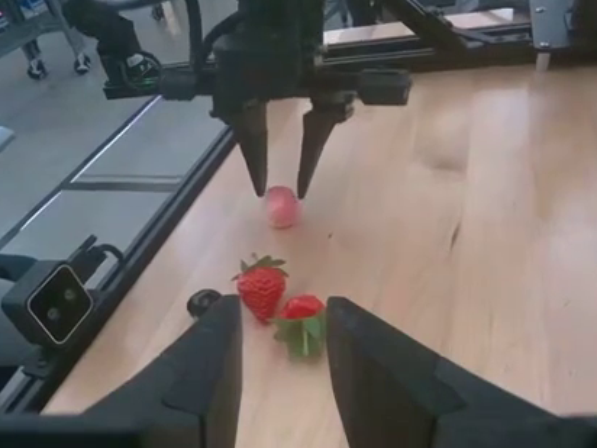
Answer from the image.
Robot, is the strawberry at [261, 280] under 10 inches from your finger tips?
Yes.
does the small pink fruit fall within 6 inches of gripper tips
No.
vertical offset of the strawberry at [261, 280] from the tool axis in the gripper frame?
Down by 2.8 inches.
